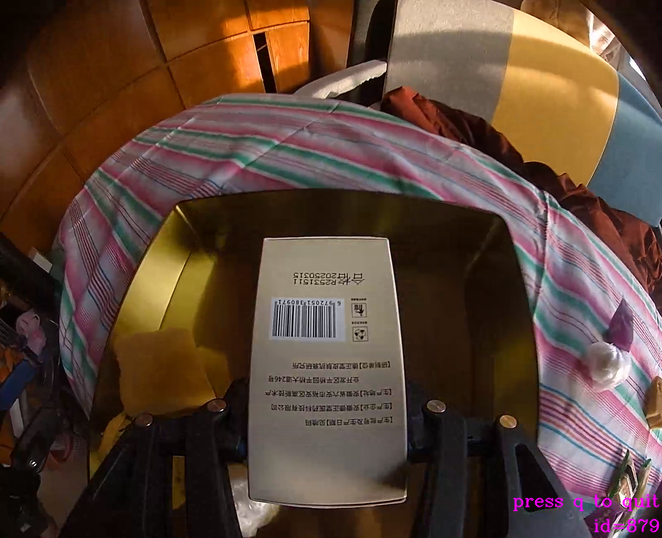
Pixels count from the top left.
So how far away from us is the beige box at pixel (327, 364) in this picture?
Around 7.7 cm.

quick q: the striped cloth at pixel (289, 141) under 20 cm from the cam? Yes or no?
No.

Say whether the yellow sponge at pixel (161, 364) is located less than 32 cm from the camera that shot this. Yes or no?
Yes.

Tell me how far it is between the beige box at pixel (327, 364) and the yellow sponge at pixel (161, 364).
It's about 11.9 cm.

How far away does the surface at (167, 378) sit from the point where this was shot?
Its depth is about 12.7 cm.

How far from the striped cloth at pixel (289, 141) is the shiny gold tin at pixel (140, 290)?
Around 26.6 cm.

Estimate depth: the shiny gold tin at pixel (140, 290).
It's roughly 16.4 cm from the lens.

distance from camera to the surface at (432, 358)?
Estimated at 16.1 cm.

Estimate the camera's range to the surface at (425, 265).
Looks like 19.4 cm.

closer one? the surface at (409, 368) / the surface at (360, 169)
Should be the surface at (409, 368).

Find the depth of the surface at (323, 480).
Its depth is about 6.1 cm.

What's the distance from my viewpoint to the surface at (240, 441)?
Somewhere near 6.4 cm.

